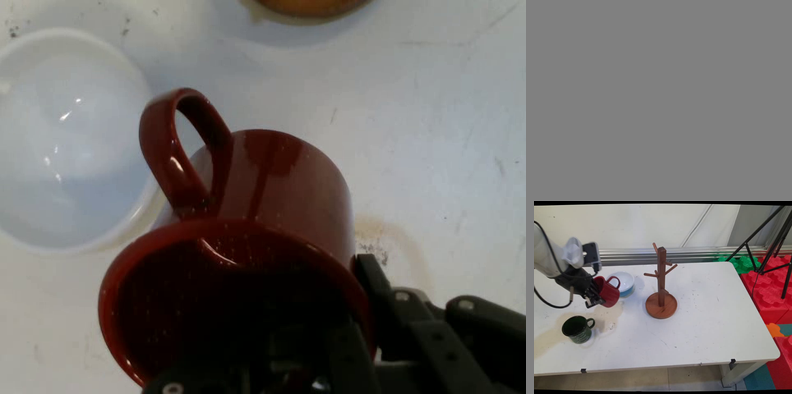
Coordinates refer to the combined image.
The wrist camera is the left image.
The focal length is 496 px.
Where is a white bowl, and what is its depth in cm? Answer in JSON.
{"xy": [66, 140], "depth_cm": 38.9}
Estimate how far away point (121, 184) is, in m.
0.389
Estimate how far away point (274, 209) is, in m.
0.137
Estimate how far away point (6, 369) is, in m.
0.413
